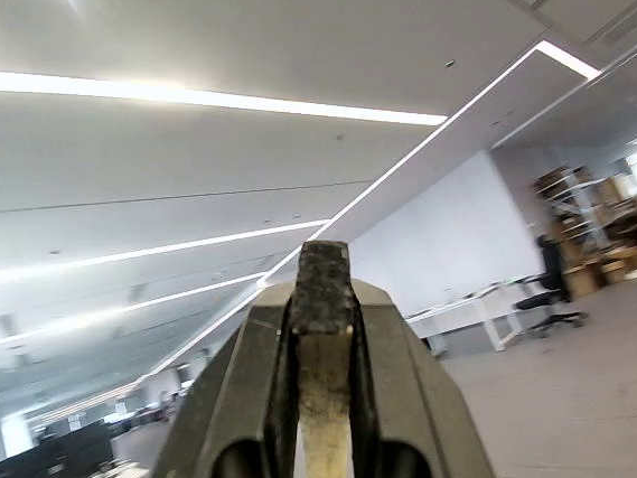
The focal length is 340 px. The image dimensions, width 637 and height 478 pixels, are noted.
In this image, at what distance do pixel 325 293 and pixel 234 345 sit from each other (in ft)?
0.074

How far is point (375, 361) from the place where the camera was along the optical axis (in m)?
0.059

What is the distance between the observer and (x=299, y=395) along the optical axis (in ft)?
0.240

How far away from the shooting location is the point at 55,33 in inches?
58.96

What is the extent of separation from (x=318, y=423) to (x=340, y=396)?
0.036 feet

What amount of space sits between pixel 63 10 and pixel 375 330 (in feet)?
6.406

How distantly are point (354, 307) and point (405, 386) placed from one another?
2.3cm

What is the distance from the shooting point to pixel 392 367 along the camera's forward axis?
0.191ft

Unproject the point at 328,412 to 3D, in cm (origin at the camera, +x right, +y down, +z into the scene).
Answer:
(0.2, 4.0, 7.6)

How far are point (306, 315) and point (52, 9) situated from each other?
193.9 centimetres

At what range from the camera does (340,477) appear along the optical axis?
0.092 meters

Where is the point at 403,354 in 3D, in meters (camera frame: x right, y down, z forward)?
(0.016, 0.021, 0.061)

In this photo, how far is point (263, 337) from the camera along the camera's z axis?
0.219 ft

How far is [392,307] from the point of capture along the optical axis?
7.3 centimetres

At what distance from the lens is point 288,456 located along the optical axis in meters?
0.064

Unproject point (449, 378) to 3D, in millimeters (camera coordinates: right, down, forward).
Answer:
(23, 25, 58)

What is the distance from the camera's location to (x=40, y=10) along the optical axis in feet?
4.611
